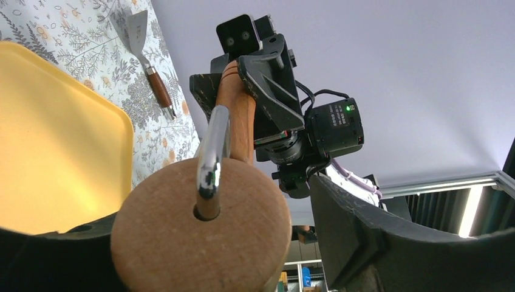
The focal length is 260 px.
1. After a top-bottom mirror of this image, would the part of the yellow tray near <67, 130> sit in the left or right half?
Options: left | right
left
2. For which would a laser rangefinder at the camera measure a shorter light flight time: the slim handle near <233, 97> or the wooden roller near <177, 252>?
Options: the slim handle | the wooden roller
the wooden roller
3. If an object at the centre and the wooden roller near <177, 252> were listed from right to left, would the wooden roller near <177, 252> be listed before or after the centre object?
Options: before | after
after
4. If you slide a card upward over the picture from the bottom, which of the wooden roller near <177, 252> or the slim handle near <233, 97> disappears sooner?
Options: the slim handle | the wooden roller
the wooden roller
